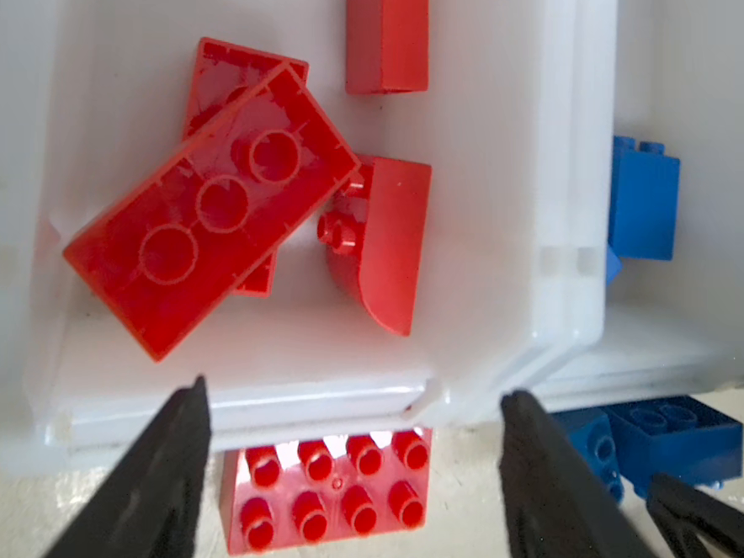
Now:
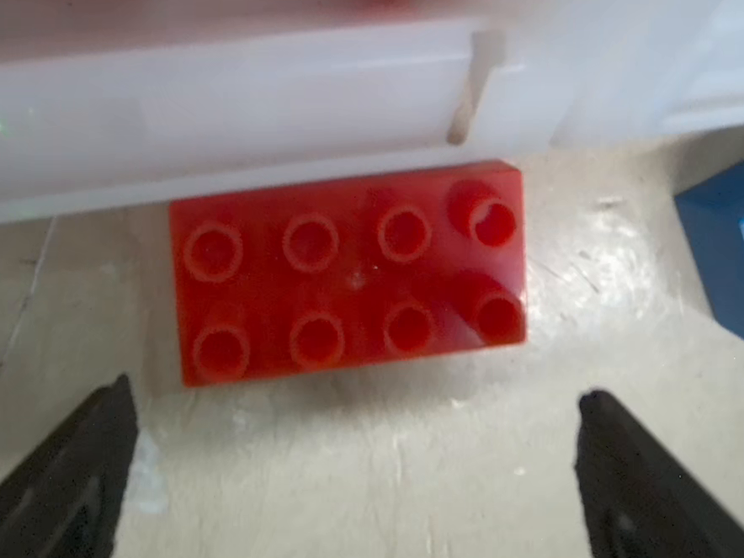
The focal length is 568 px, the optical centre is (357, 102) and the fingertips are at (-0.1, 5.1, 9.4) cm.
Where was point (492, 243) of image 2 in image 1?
[415, 468]
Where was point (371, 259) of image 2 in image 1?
[351, 478]
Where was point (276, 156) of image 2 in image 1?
[310, 422]
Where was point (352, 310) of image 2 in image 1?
[336, 508]
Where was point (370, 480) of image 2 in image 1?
out of view
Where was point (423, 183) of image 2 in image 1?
[384, 433]
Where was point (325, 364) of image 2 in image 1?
[317, 540]
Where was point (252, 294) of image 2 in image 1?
[283, 500]
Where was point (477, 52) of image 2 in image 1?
[427, 388]
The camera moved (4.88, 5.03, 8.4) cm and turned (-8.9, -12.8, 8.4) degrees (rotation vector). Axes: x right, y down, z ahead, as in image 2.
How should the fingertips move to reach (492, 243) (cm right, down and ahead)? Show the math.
Match in image 1: (415, 468)
Lens distortion: small, but non-square pixels can throw off triangulation
Depth ≈ 10.4 cm
Right of the camera ≈ 2.5 cm
Down from the camera ≈ 2.4 cm
From the fingertips = (right, down, depth) - fingertips = (2.5, 2.4, 10.4) - (-0.1, 5.1, 9.4) = (2.6, -2.7, 1.0) cm
Between the fingers? no
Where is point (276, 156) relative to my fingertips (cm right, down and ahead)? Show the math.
Match in image 1: (310, 422)
Lens distortion: small
Without the rotation = (310, 422) rotated by (8.9, 12.8, -8.4) degrees = (475, 312)
Parallax in x = 475 - 276 = 199 px
Pixels from centre = 475 - 357 = 118 px
Depth = (focal length × move right - pixels from centre × move ahead) / parallax = (568 × 4.88 - 118 × 8.4) / 199 = (2771.84 - 991.2) / 199 = 1780.64 / 199 = 8.9 cm
Right of the camera = (x - centre x) × depth / focal length = (276 - 357) × 8.9 / 568 = -1.3 cm
Down from the camera = (y - centre y) × depth / focal length = (156 - 102) × 8.9 / 568 = 0.8 cm
From the fingertips = (right, down, depth) - fingertips = (-1.3, 0.8, 8.9) - (-0.1, 5.1, 9.4) = (-1.2, -4.3, -0.5) cm
Between the fingers? no
